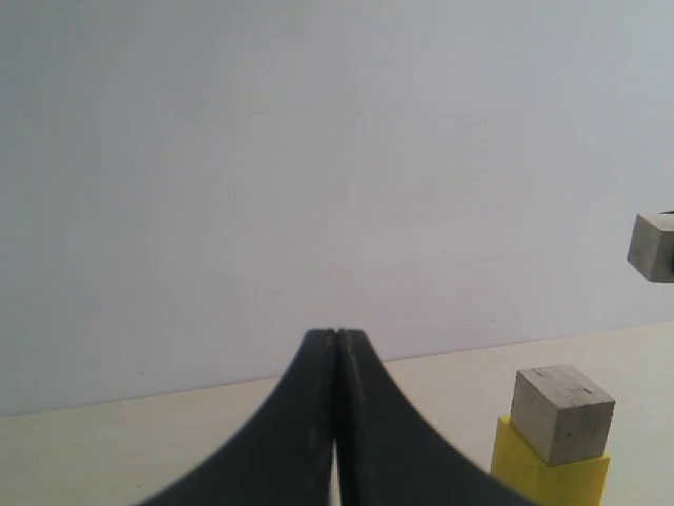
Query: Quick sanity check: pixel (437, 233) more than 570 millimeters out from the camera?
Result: yes
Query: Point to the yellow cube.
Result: (548, 481)
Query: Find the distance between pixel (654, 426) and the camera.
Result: ~643 millimeters
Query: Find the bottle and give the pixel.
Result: not visible
